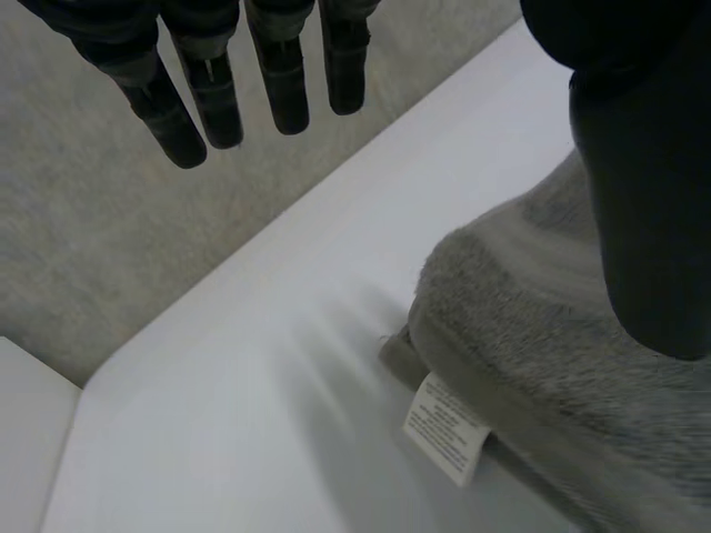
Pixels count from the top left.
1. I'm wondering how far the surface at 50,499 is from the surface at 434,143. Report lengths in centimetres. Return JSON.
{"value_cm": 50.2}
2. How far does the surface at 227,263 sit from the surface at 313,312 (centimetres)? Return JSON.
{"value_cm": 25.8}
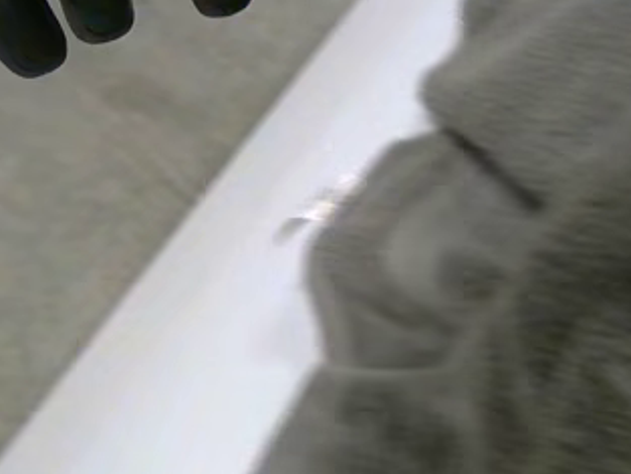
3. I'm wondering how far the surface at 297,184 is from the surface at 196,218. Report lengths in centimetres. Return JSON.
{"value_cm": 15.9}
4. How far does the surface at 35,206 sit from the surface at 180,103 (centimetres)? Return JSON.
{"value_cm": 15.4}
